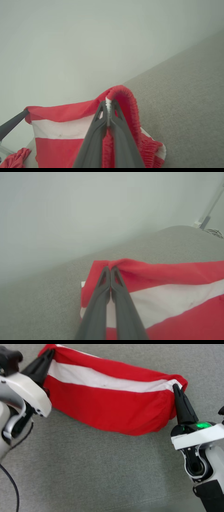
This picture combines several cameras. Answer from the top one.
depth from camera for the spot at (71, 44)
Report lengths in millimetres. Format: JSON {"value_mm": 534}
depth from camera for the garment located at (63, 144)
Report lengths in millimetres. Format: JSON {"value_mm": 184}
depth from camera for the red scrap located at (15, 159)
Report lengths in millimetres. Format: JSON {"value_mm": 357}
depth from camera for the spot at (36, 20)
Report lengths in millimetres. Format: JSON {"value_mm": 501}
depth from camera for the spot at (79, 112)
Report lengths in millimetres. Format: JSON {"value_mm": 169}
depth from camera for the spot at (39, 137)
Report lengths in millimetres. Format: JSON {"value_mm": 216}
